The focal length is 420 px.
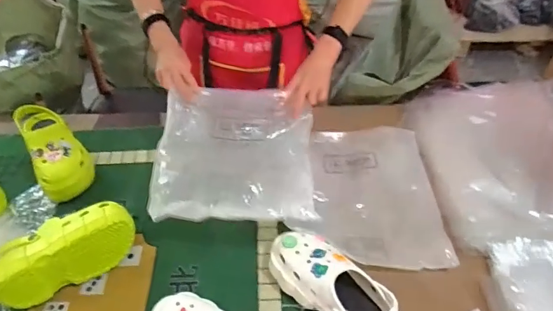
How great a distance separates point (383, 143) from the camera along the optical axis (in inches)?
38.34

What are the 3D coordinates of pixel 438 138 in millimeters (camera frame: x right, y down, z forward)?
(379, -39, 1010)

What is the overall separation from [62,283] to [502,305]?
29.76 inches

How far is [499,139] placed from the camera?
96.4 centimetres

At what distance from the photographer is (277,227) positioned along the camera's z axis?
0.823 metres

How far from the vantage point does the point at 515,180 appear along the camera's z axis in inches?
33.49

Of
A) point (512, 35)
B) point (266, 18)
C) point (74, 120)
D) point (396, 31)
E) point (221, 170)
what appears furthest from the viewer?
point (512, 35)

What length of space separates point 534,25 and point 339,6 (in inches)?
62.75

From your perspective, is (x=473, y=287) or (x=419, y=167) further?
(x=419, y=167)

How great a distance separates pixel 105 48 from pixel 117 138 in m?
1.034

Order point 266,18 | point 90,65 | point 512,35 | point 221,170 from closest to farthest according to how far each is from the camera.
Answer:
point 221,170, point 266,18, point 90,65, point 512,35

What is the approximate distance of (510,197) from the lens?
32.17 inches

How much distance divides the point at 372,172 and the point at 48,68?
913mm

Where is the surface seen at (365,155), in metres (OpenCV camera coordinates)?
(0.198, 0.000, 0.959)

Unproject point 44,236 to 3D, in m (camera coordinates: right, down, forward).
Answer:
(-0.421, 0.147, 0.756)

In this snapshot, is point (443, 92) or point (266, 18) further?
point (443, 92)

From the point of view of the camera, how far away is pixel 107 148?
0.977 metres

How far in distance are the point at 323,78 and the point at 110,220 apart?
497 millimetres

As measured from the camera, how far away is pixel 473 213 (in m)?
0.830

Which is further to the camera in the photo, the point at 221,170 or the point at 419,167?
the point at 419,167

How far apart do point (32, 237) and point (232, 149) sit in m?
0.407

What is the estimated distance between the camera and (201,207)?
73.8 centimetres

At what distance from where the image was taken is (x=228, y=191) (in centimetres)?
77.4
